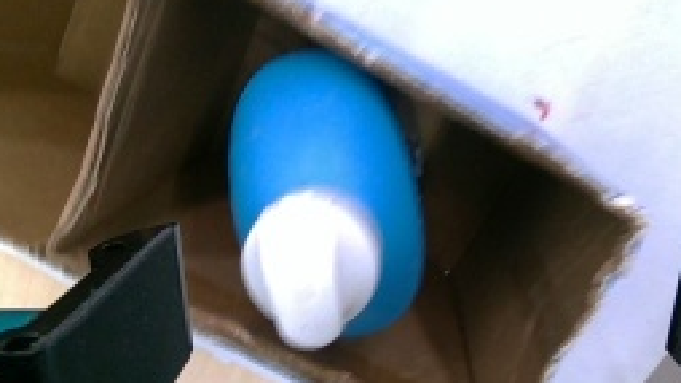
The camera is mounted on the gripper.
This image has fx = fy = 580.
Query: Would you mind estimating how wide the white cap at column 312, row 271 is in millimetres?
Result: 32 mm
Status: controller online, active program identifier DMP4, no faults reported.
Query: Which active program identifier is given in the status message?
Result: DMP4
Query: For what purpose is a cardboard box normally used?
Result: Storing or transporting items.
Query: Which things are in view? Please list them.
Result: A blue bottle with a white top, a cardboard box with compartments, and black gripper fingers.
Query: Quick one: depth of the white cap at column 312, row 271 in millimetres?
Result: 130 mm
Query: Guess how far the bottle at column 328, row 175 is from the lens. [millimetres]
Result: 148 mm
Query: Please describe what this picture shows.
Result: The picture shows a view from above of a blue bottle with a white top standing in a cardboard compartment, with dark gripper parts at the edges of the frame.
